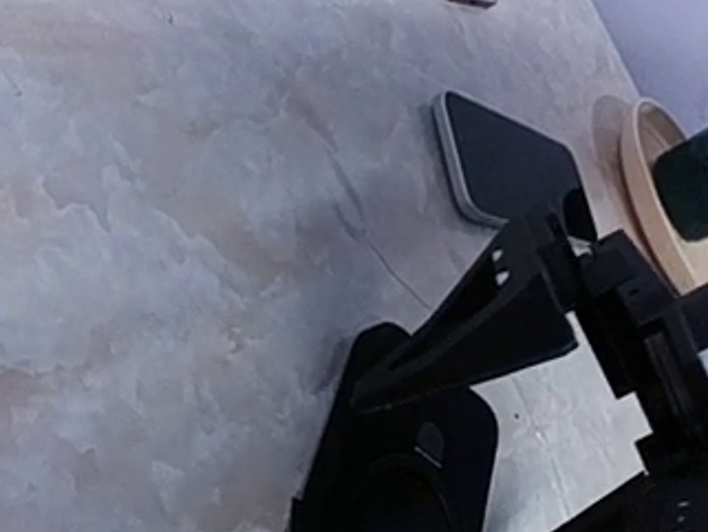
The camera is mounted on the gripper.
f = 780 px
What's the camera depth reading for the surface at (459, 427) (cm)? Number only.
29.6
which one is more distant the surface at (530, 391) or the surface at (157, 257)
surface at (530, 391)
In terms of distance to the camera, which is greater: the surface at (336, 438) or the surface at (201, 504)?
surface at (336, 438)
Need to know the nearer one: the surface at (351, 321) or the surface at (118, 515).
surface at (118, 515)
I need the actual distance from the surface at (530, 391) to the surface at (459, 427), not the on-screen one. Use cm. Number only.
7.9
